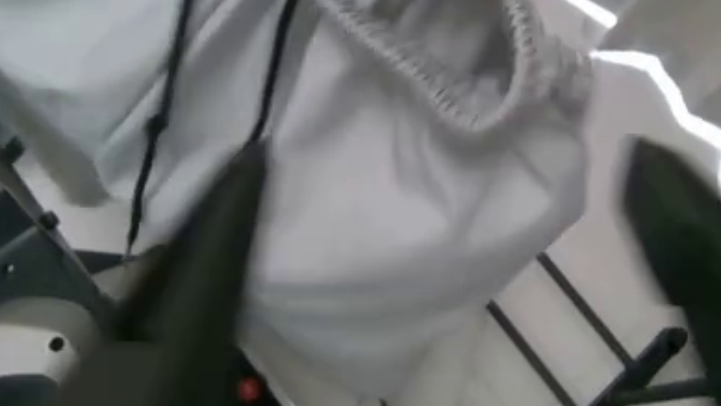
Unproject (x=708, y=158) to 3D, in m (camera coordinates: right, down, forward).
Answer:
(0.752, -0.096, 1.239)

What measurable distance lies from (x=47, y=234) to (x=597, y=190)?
106.0 centimetres

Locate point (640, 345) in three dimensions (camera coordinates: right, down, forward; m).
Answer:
(0.517, 0.264, 1.086)

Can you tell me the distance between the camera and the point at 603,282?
3.693 ft

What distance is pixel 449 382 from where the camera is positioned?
3.349ft

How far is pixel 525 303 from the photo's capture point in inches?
42.85

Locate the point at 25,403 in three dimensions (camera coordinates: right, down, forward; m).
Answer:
(-0.171, 0.102, 0.322)

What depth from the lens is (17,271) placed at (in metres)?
0.346

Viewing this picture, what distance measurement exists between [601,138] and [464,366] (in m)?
0.568

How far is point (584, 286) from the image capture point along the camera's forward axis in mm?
1118

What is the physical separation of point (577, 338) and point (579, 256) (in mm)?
156

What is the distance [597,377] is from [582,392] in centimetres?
4.0

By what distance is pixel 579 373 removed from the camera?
3.475 feet

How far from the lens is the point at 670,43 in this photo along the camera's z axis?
1255 mm

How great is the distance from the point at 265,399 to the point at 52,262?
44.5cm

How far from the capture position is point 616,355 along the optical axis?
42.37 inches

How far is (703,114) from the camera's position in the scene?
1252mm
